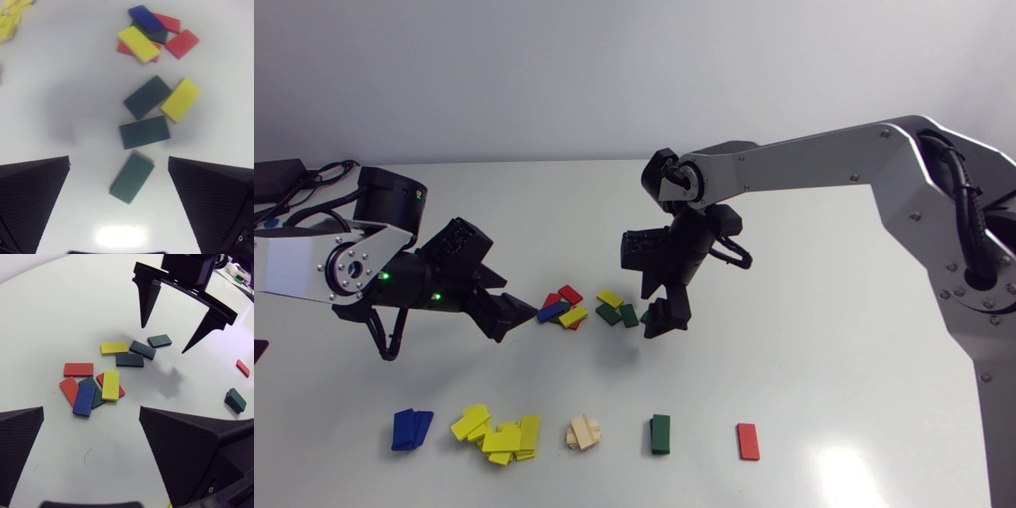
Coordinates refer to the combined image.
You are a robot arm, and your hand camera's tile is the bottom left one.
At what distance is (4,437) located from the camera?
54mm

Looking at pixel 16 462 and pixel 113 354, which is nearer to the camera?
pixel 16 462

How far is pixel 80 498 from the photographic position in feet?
0.47

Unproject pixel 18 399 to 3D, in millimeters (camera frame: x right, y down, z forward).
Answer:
(-147, 29, 183)

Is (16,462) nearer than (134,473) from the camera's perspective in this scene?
Yes

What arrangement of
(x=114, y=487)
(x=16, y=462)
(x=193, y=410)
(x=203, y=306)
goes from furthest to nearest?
(x=203, y=306)
(x=193, y=410)
(x=114, y=487)
(x=16, y=462)

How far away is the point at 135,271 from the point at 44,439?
0.867ft

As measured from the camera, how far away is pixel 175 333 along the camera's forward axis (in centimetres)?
30.1

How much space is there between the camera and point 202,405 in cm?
23.1

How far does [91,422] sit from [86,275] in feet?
1.34

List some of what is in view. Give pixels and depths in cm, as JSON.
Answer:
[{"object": "blue brick", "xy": [84, 399], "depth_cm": 19.2}]

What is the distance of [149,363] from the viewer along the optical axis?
251 millimetres

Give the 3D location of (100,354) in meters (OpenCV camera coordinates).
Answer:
(-0.041, -0.041, 0.244)

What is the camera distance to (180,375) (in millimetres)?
250

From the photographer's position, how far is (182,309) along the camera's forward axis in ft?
1.16

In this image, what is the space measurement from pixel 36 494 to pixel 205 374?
30.7cm

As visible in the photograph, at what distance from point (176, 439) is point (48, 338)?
10.00 inches

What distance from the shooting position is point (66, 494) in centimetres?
14.1
